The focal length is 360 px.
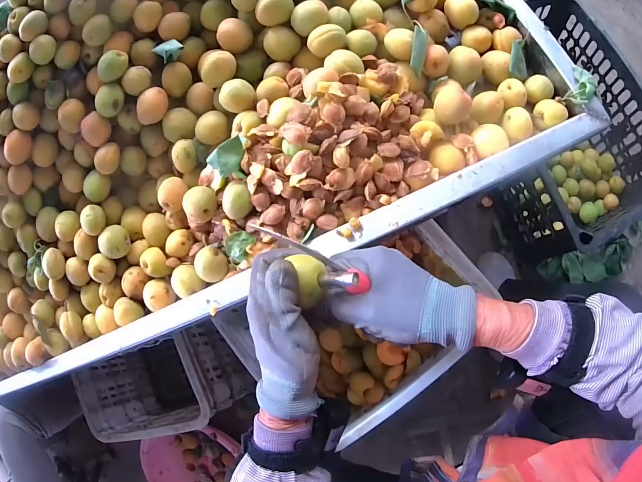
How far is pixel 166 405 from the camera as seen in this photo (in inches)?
33.83

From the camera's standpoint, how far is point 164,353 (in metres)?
0.84

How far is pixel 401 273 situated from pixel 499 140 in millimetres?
197

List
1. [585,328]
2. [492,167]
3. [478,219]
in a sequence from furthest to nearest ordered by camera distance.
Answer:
[478,219] → [492,167] → [585,328]

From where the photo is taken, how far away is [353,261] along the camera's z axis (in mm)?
284

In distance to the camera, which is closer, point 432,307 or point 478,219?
point 432,307

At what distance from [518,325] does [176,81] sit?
42.8 cm

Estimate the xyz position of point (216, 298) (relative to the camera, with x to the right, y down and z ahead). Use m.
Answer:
(-0.109, 0.060, 0.363)

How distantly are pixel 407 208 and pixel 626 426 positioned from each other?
300mm

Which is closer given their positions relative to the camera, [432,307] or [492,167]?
[432,307]

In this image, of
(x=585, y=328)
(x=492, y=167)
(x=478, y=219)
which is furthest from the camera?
(x=478, y=219)

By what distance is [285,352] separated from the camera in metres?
0.26

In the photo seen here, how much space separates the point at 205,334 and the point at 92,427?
36.1cm

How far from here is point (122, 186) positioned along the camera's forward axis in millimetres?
465

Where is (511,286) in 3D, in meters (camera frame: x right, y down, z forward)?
(0.392, 0.102, 0.678)

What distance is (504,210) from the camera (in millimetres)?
732

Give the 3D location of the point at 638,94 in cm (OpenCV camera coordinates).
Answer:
(61.2, -27.6, 45.9)

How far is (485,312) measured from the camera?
0.800 feet

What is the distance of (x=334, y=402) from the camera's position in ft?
1.07

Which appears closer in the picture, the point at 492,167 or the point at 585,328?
the point at 585,328

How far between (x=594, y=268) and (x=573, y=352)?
64.5cm

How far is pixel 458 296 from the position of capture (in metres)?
0.25

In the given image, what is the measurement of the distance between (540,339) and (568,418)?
214 mm
